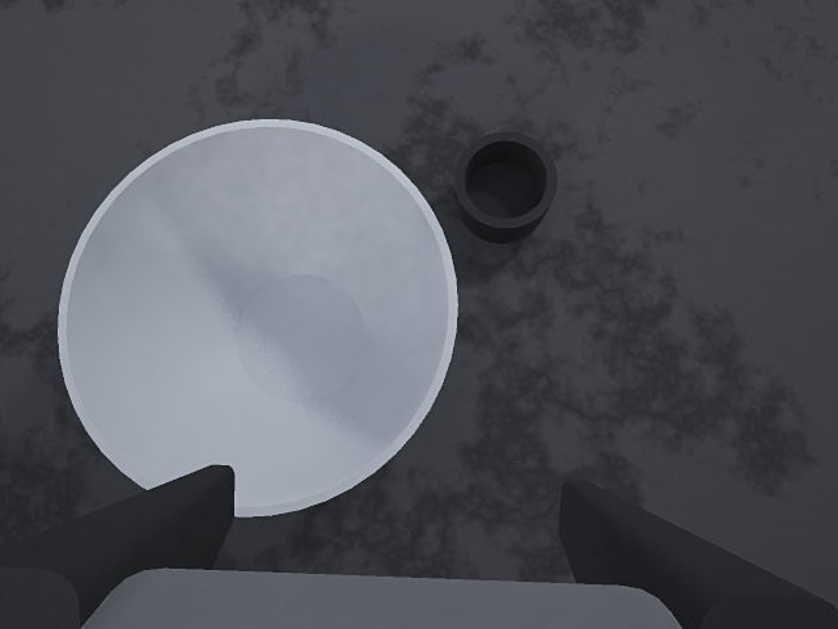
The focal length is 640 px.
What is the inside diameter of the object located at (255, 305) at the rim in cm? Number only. 15.3
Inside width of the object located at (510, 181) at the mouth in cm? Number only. 4.0
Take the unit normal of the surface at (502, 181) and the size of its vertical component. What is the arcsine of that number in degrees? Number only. 90
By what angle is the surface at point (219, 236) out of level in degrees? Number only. 54
